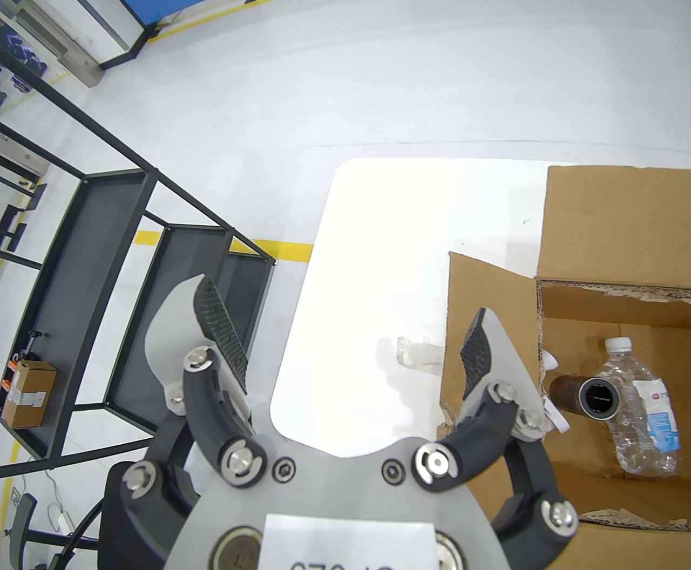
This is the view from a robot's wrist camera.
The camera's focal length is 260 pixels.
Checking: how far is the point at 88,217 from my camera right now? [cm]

74.1

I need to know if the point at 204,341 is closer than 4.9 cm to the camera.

No.

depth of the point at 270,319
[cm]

121.1

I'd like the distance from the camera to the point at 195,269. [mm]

997

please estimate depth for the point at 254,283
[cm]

120.5

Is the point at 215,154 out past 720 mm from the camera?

Yes.

